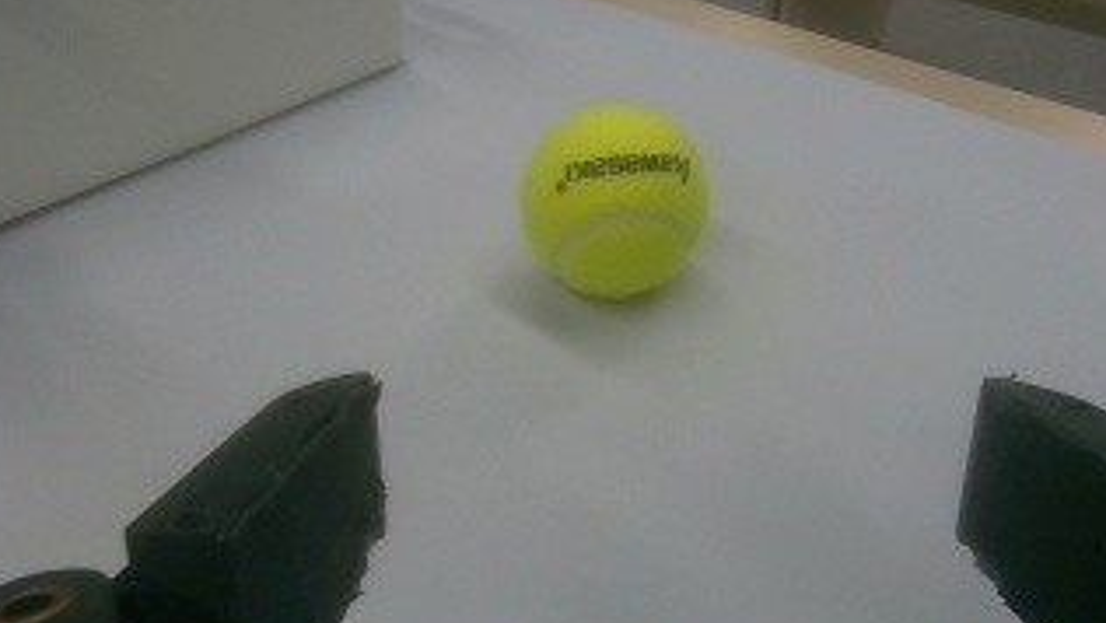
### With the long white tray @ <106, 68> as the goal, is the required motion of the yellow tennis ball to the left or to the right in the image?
left

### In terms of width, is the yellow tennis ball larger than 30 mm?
yes

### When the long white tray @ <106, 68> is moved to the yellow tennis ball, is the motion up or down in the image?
down

